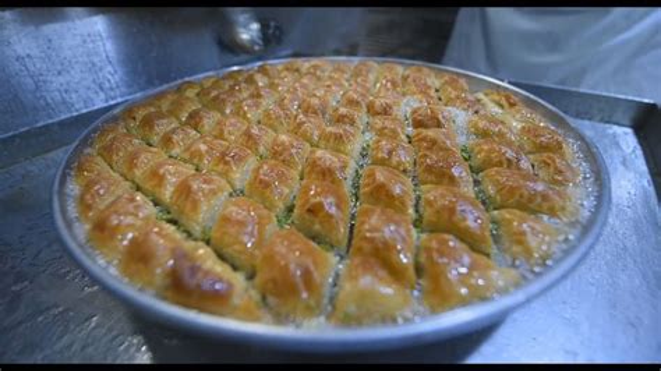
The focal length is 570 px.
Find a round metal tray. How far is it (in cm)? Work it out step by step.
Position in the image: (336, 334)
Opposite edges: (85, 267), (596, 237)
Size in the image = sqrt((596 - 85)^2 + (267 - 237)^2) = 512 px
True size ≈ 40.0 cm
Depth = focal length * true size / size in the image = 570 * 40.0 / 512 = 44.5 cm
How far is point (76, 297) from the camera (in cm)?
57.0
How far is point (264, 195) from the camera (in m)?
0.56
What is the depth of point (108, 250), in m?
0.50
